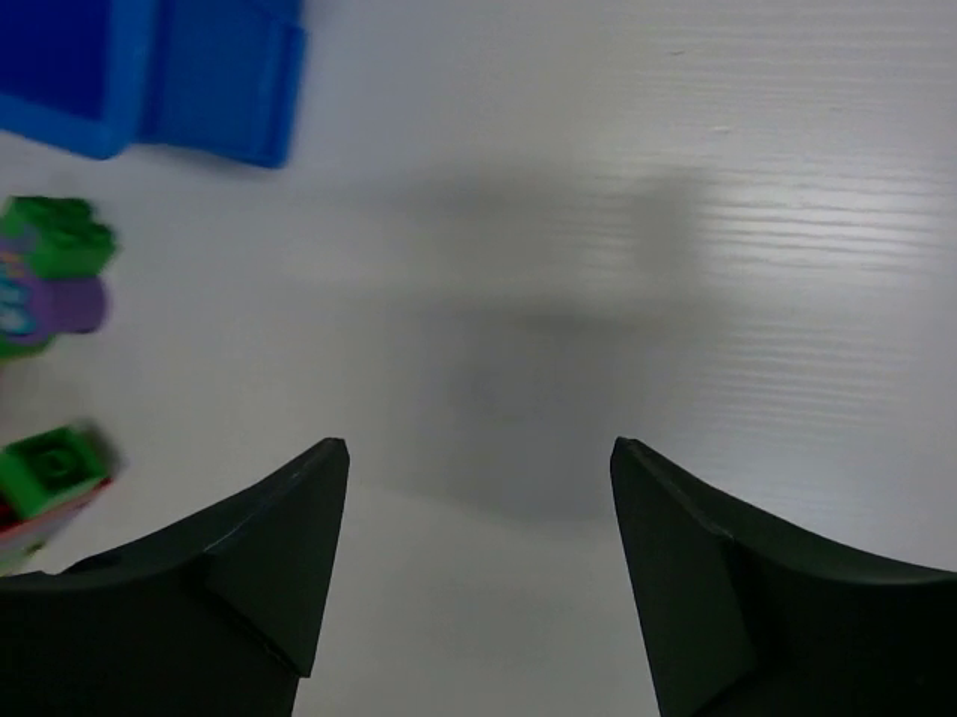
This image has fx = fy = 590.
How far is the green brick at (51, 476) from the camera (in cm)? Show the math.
Real size ≈ 3.3 cm
Opposite edges: (33, 437), (64, 502)
Apparent size = √((64 - 33)² + (502 - 437)²) = 72 px
Distance from the camera = focal length × real size / apparent size = 590 × 3.3 / 72 = 27.0 cm
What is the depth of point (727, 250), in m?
0.200
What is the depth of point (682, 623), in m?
0.099
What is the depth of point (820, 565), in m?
0.069
